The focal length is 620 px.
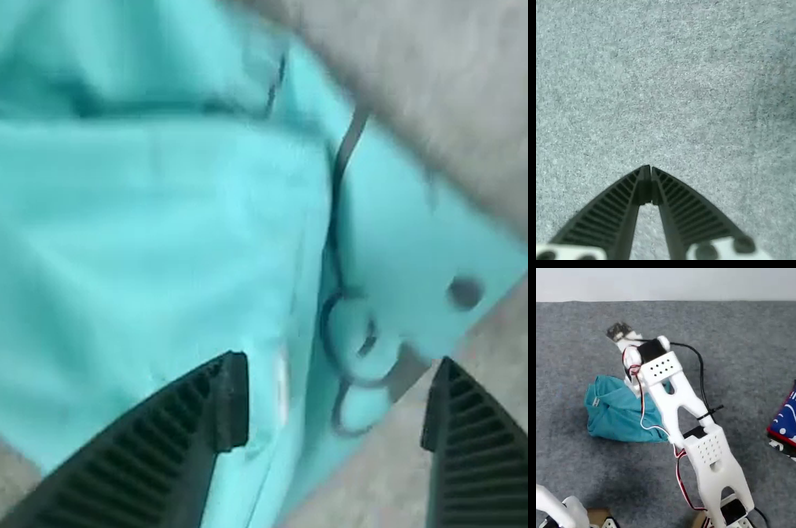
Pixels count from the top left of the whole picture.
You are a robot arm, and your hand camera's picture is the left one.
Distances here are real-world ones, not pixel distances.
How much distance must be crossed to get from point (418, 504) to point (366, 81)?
133 mm

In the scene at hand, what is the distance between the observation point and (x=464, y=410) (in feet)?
0.361

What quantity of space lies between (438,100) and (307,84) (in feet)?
0.130

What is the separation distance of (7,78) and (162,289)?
0.208 feet

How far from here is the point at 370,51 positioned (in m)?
0.164

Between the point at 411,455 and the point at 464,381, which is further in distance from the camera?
the point at 411,455

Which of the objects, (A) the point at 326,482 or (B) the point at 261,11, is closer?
(B) the point at 261,11

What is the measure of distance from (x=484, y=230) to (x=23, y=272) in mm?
123

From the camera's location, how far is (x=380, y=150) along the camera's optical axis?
0.162 m

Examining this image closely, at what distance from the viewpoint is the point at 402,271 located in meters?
0.169

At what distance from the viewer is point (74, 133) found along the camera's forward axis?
0.147 m

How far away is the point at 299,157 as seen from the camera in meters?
0.147

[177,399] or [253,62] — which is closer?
[177,399]

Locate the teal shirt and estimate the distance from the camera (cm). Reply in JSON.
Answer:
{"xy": [114, 230], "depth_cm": 15.7}

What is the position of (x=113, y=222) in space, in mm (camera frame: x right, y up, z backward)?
(-37, 10, -156)

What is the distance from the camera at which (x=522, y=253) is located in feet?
0.572

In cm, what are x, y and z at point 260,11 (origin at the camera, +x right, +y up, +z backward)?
(-0.1, 6.5, -16.2)

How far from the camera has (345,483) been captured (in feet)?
0.655
